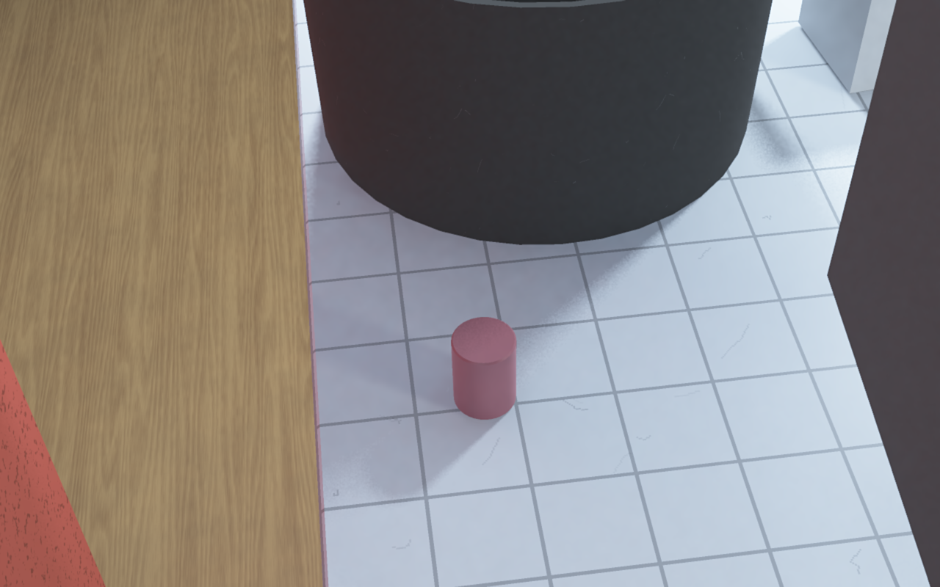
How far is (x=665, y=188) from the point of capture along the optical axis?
51.8 centimetres

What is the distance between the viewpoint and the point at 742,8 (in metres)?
0.478

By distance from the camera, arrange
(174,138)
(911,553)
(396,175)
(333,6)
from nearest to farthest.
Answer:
1. (911,553)
2. (333,6)
3. (396,175)
4. (174,138)

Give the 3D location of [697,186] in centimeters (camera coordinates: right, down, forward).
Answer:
(9.4, -4.5, 53.2)

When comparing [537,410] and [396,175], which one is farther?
[396,175]

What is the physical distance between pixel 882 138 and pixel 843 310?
62mm

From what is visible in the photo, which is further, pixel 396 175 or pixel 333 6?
pixel 396 175

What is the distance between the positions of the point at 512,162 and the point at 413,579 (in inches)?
6.49

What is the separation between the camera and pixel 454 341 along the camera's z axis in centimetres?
44.5

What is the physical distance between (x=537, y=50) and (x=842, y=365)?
161 mm

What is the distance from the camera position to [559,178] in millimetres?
495

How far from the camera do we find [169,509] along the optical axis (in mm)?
1296

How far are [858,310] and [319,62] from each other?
0.834 ft

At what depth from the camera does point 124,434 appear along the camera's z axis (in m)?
1.364

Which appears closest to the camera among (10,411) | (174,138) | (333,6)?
(333,6)

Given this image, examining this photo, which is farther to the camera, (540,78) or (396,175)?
(396,175)

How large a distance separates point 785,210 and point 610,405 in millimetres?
130

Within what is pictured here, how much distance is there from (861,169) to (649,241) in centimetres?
16.5

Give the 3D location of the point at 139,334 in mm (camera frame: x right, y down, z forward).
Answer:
(-378, 47, 1464)

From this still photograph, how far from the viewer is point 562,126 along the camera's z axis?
18.74 inches

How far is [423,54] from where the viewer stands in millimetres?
464

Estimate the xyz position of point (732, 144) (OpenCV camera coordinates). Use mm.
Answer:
(111, -63, 541)

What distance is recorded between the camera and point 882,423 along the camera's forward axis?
1.158 ft
